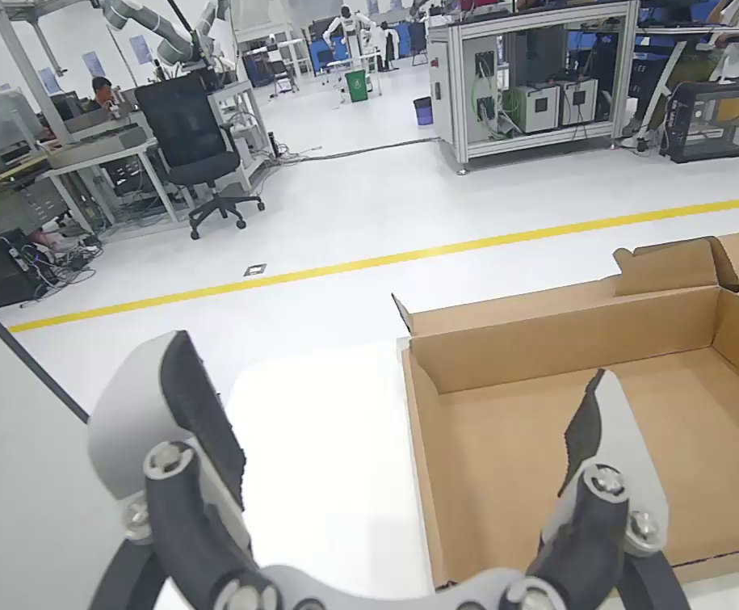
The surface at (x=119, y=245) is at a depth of 328.7 centimeters.
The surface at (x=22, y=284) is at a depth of 276.6 centimeters.
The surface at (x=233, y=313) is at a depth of 205.6 centimeters.
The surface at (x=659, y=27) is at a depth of 248.5 centimeters.
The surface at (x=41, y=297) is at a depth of 280.0 centimeters.
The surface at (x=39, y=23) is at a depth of 413.5 centimeters.
